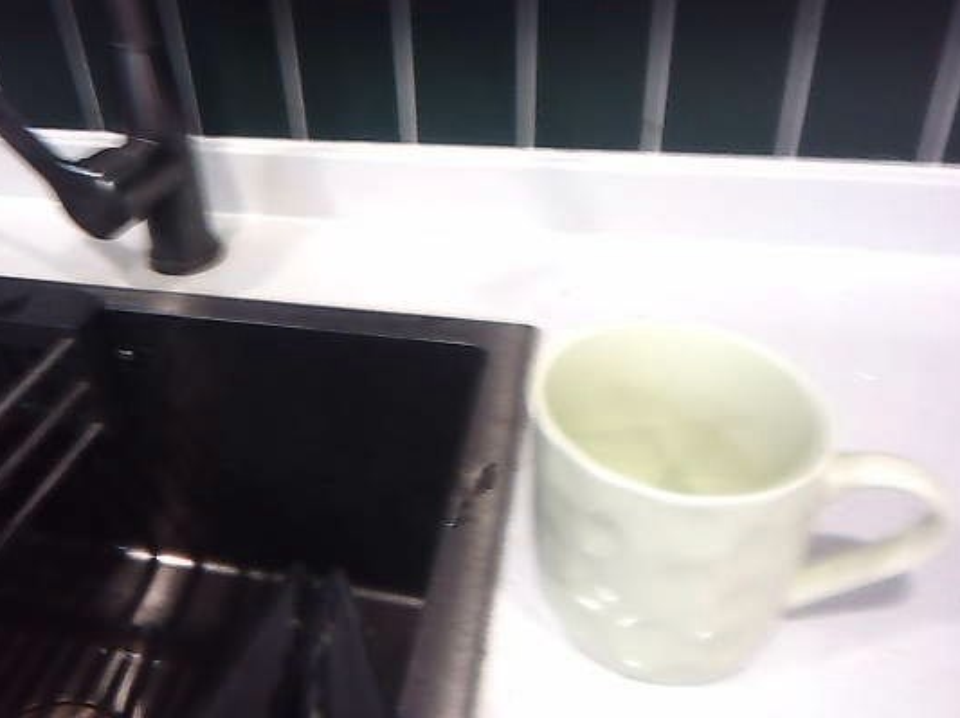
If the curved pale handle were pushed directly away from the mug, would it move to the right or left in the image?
Right.
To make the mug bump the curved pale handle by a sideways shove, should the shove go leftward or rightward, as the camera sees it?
Rightward.
